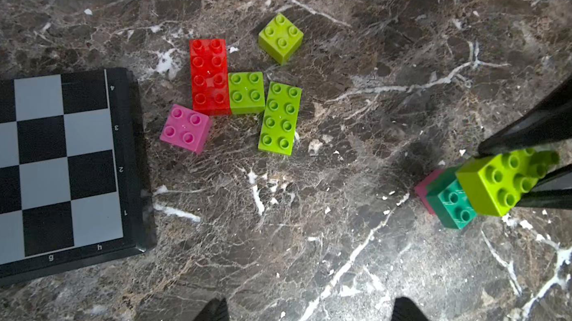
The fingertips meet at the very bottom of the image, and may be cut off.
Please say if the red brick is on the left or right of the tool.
left
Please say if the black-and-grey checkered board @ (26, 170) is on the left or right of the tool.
left
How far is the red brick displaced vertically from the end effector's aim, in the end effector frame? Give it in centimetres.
up: 3.5
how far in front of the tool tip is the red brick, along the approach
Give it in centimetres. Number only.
18.8
